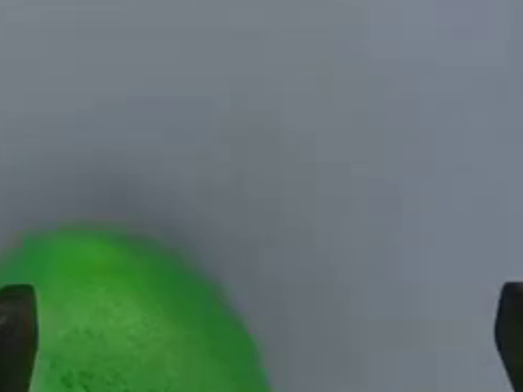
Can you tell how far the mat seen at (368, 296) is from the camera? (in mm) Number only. 201
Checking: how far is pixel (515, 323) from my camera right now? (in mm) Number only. 105
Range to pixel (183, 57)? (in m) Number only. 0.183
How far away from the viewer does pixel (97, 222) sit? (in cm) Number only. 18.7
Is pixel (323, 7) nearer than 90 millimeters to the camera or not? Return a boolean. False
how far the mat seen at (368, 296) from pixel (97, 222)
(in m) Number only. 0.079
